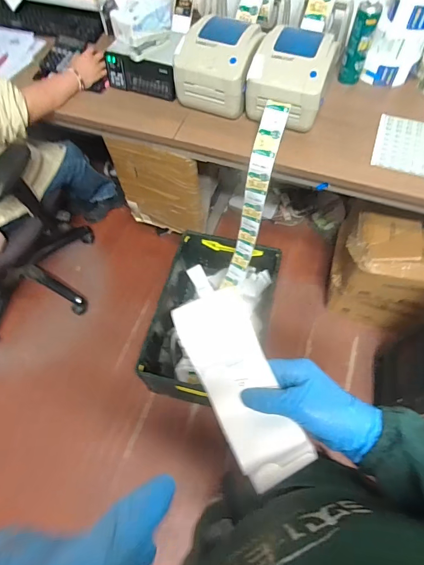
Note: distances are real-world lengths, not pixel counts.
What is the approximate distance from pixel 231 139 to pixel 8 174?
0.640m

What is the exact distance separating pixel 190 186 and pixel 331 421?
99.5 centimetres

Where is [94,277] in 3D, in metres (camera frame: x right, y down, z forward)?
(-0.545, -0.022, 1.630)

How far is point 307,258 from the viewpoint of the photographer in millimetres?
1596

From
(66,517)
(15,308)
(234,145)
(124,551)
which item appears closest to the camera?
(124,551)

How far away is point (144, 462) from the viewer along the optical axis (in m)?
1.224

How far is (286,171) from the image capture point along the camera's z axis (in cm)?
97.6

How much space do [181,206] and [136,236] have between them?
593 mm

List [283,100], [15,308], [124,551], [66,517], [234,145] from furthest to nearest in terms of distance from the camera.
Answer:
[15,308] → [66,517] → [234,145] → [283,100] → [124,551]

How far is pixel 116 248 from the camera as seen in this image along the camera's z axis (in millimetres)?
1735

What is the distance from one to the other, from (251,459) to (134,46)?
3.650 ft

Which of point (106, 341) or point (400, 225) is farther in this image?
point (106, 341)

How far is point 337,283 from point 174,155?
29.58 inches

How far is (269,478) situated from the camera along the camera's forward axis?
313 millimetres

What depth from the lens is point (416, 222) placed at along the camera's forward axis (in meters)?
1.040

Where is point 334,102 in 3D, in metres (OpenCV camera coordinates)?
(0.405, -0.591, 1.165)

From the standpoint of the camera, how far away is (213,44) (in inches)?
36.55

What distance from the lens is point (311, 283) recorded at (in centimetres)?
154.3

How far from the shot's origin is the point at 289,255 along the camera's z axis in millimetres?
1596

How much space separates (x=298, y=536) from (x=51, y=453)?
4.352ft

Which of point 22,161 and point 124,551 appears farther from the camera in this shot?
point 22,161

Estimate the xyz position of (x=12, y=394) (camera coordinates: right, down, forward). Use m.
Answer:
(-0.810, 0.455, 1.414)

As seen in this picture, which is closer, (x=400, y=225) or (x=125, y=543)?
(x=125, y=543)
